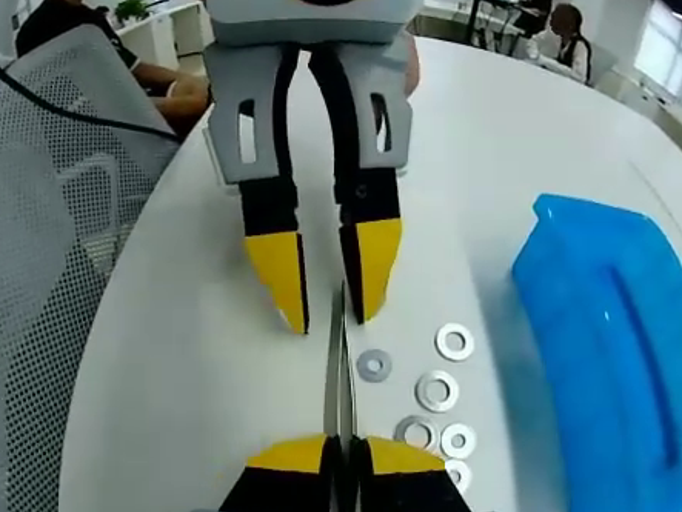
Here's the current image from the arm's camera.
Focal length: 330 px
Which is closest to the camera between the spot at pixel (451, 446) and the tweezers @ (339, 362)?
the spot at pixel (451, 446)
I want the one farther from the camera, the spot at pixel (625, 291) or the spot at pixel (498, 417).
the spot at pixel (625, 291)
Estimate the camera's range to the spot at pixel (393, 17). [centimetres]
approx. 9.6 centimeters
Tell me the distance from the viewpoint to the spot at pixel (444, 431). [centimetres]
approx. 11.8 centimeters
